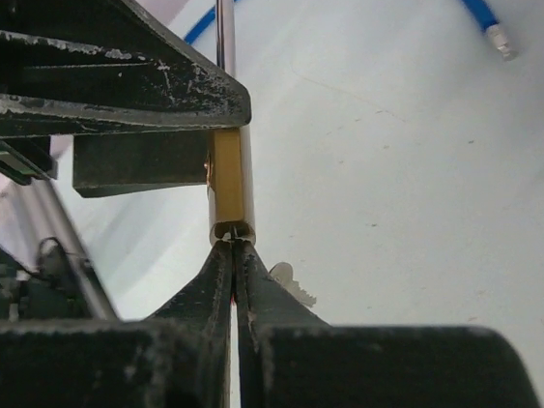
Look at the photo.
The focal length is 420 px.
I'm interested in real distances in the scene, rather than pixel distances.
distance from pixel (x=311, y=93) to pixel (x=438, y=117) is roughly 12.0 centimeters
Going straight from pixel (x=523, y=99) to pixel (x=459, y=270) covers 13.0 centimeters.
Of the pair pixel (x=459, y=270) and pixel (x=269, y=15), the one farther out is pixel (x=269, y=15).
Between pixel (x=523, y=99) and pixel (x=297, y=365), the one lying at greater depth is pixel (x=523, y=99).
